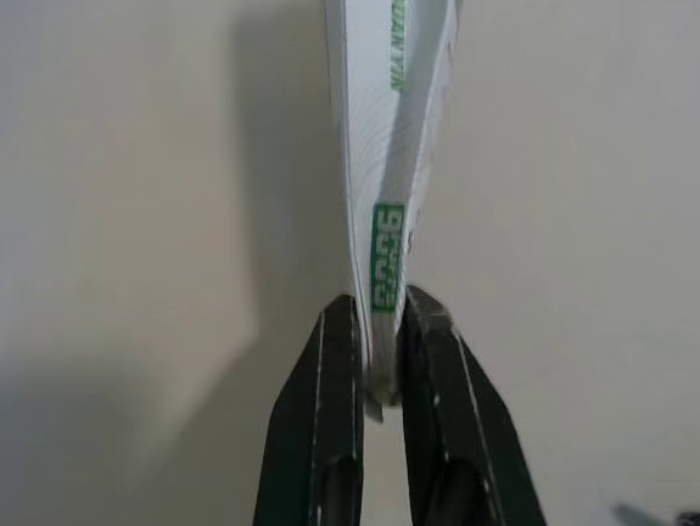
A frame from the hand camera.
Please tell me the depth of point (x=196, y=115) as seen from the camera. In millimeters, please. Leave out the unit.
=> 159
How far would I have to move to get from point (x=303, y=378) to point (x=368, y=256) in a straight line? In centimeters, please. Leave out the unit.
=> 2.5
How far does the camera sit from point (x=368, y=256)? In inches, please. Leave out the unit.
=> 3.5
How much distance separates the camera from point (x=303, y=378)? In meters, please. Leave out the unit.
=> 0.075
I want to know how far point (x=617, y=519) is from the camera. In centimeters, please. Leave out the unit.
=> 12.2
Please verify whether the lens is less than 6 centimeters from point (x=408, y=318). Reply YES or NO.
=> NO
